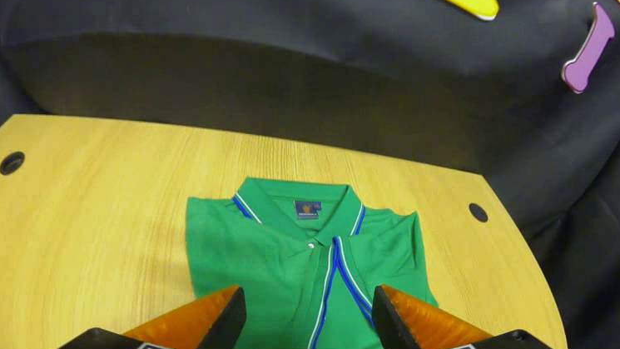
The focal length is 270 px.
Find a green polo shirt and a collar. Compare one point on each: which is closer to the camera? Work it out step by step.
Green polo shirt: at (290, 241), depth ≈ 30.0 cm
Collar: at (257, 191), depth ≈ 33.7 cm
Compare the depths: 30.0 < 33.7
Answer: green polo shirt
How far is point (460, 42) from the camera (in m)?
0.261
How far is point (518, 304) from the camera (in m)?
0.295
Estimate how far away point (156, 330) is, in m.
0.083
